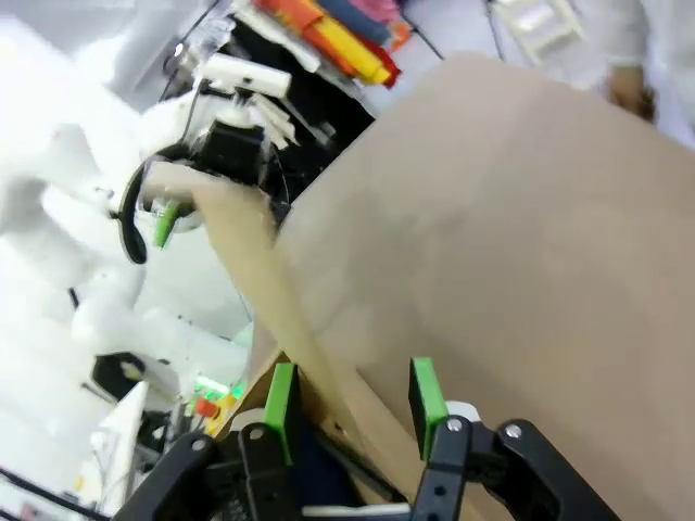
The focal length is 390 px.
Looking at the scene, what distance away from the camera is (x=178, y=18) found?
4.406 m

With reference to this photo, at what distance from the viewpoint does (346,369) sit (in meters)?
0.419

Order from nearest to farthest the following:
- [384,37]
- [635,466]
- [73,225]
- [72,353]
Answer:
1. [635,466]
2. [384,37]
3. [73,225]
4. [72,353]

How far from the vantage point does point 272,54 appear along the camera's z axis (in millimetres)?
1535

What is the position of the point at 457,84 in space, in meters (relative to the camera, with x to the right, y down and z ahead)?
(0.188, -0.316, 0.607)

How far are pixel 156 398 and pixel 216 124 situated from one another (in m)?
2.289

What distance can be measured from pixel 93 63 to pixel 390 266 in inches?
169.76

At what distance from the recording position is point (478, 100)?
0.527 metres

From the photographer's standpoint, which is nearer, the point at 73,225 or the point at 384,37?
the point at 384,37

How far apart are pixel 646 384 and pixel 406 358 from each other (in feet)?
0.728

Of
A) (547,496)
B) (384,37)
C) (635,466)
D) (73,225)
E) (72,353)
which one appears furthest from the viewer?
(72,353)

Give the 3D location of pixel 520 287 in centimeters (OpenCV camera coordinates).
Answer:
(14.7, 1.6, 31.4)

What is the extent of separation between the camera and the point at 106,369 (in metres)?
1.845

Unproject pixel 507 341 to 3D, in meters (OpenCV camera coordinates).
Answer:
(0.129, 0.059, 0.296)

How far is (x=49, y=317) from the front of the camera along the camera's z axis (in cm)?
195.5

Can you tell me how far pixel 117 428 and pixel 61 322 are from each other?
144.2 cm

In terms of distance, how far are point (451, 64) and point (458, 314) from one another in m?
0.553

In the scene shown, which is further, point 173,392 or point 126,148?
point 173,392

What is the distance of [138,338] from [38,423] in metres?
2.161

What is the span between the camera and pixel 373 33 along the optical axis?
144.9 cm

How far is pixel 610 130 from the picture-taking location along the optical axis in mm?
313

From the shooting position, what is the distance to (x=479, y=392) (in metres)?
0.288
